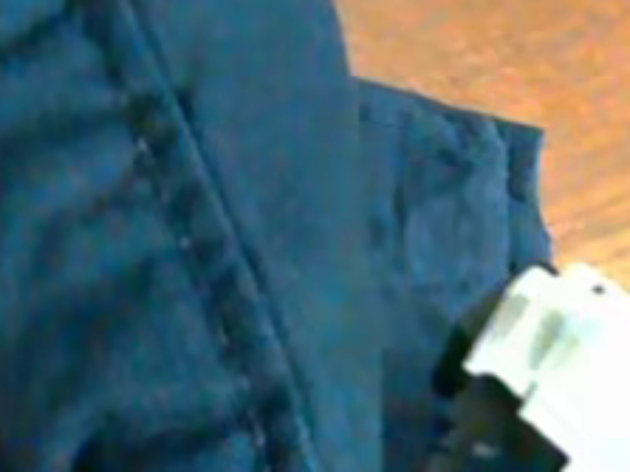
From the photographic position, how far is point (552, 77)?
37.3 centimetres

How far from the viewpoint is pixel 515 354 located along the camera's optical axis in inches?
8.22

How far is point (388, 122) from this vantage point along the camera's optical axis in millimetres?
320

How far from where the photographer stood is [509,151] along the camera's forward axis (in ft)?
1.110

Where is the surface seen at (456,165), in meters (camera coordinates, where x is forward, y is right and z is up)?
(0.327, 0.050, 0.024)

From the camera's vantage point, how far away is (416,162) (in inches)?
12.65

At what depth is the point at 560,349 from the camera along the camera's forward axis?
0.682ft

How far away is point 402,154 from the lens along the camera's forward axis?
319 mm

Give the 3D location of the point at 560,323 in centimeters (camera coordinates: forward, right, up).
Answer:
(21.2, 5.7, -2.0)

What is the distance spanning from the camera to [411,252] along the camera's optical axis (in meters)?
0.311

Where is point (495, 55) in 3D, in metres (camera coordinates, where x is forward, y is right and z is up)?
(0.367, 0.071, 0.070)

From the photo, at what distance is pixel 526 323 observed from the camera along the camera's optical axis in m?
0.212
